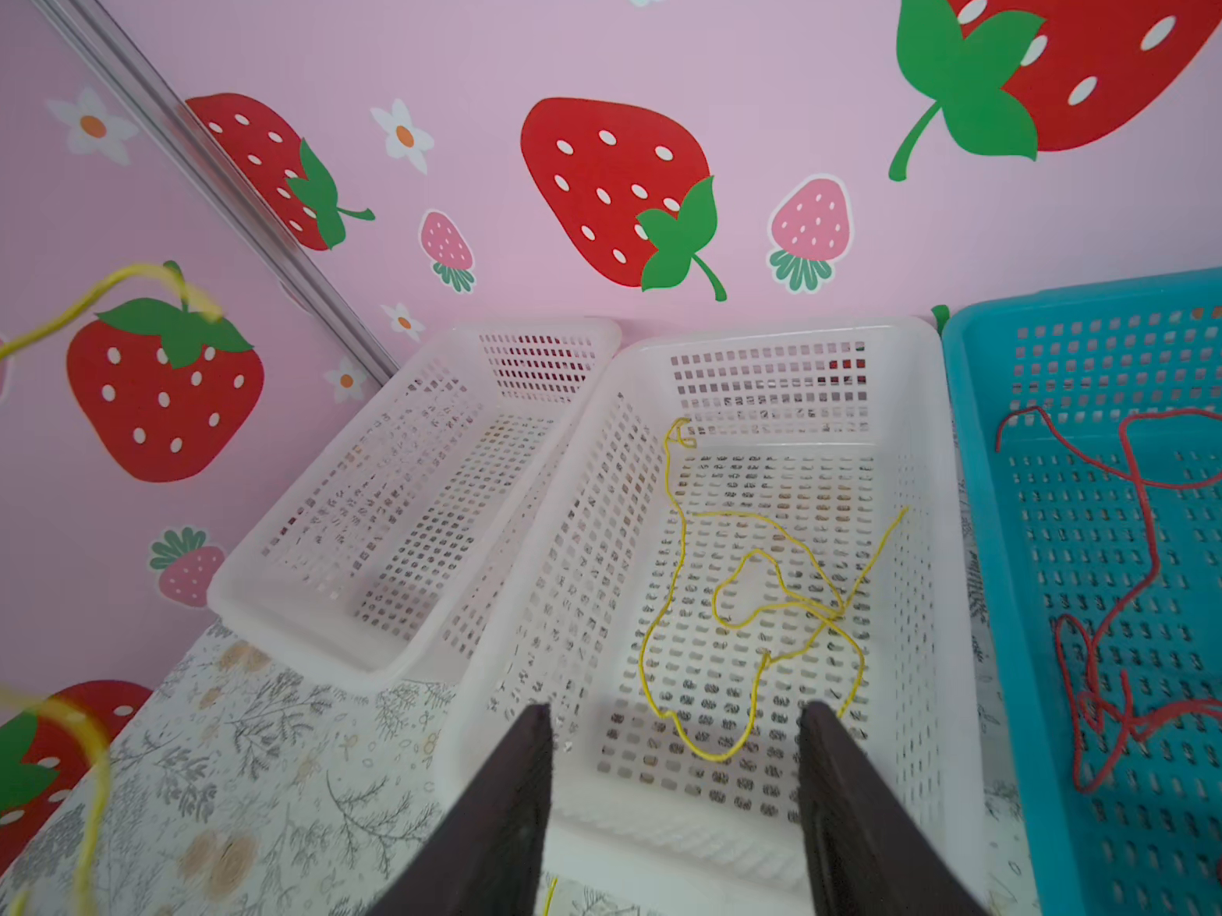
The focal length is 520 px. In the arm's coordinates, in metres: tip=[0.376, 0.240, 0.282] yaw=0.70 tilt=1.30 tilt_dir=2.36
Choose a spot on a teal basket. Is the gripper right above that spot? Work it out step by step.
Teal basket: at (1191, 287)
Where the gripper would land: below the image
Offset right in the image ≈ 0.293 m
Offset up in the image ≈ 0.259 m
Image right, in the arm's axes = (cos(yaw), sin(yaw)) = (cos(0.70), sin(0.70)) = (0.765, 0.644)
Image up, in the arm's axes = (-sin(yaw), cos(yaw)) = (-0.644, 0.765)
Move = offset right × image right + offset up × image up = 0.293 × (0.765, 0.644) + 0.259 × (-0.644, 0.765) = (0.057, 0.387) m
Target = tip + move = (0.376, 0.240) + (0.057, 0.387) = (0.433, 0.627) m
Distance to move = √(0.057² + 0.387²) = 0.391 m
Lined up (within 0.02 m)? 0.391 ≥ 0.02, so no
